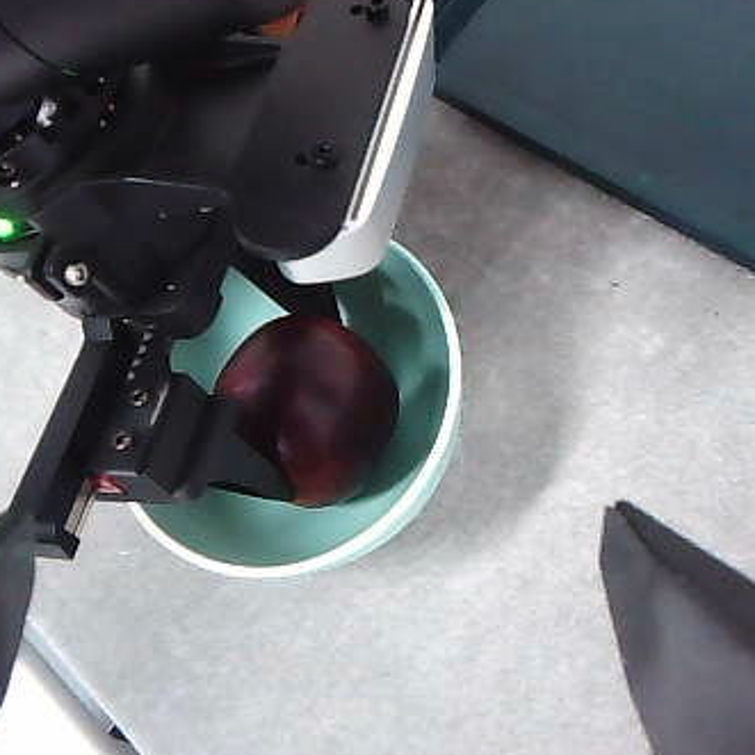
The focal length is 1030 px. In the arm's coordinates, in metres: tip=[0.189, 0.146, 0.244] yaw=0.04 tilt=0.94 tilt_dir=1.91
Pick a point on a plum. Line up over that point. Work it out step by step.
Plum: at (311, 409)
Where the gripper would land: (591, 737)
Error right in the image: about -0.057 m
Error up in the image: about 0.079 m
Image right, in the arm's axes = (cos(yaw), sin(yaw)) = (cos(0.04), sin(0.04)) = (0.999, 0.040)
Image up, in the arm's axes = (-sin(yaw), cos(yaw)) = (-0.040, 0.999)
Move = error right * image right + error up * image up = -0.057 * (0.999, 0.040) + 0.079 * (-0.040, 0.999) = (-0.060, 0.077) m
Target = tip + move = (0.189, 0.146) + (-0.060, 0.077) = (0.129, 0.223) m
Distance to move = sqrt((-0.060)^2 + 0.077^2) = 0.098 m
Lined up to begin with (within 0.02 m)? 0.098 >= 0.02, so no
